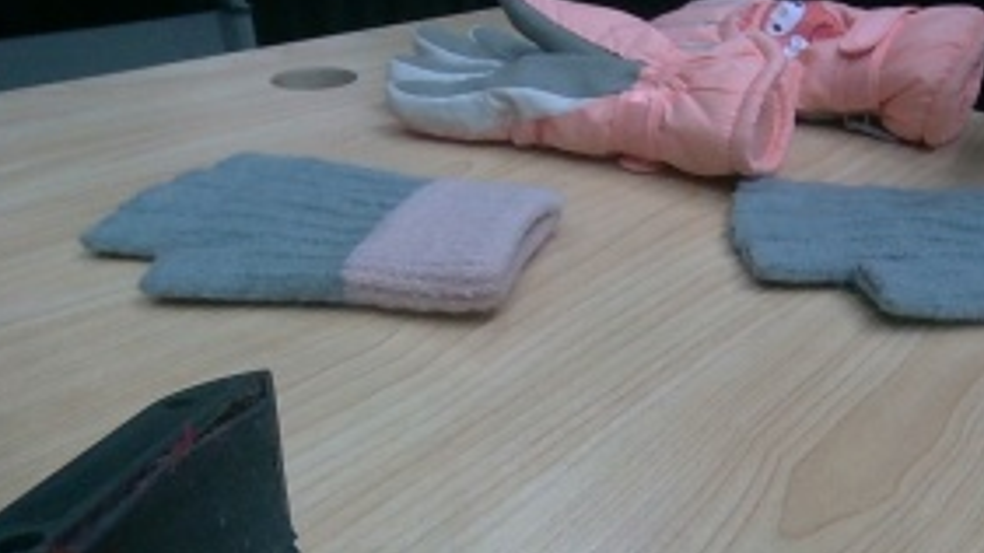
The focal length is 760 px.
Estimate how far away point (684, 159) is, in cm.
32.4
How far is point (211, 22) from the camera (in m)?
1.565
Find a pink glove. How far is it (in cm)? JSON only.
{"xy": [894, 61], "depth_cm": 36.5}
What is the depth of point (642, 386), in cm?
21.7
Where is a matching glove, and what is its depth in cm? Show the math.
Pixel: (267, 229)
Edges: (104, 221), (541, 242)
Size in the image = sqrt((541 - 104)**2 + (242 - 221)**2) = 438 px
True size ~ 15.8 cm
Distance = focal length * true size / size in the image = 760 * 15.8 / 438 = 27.4 cm
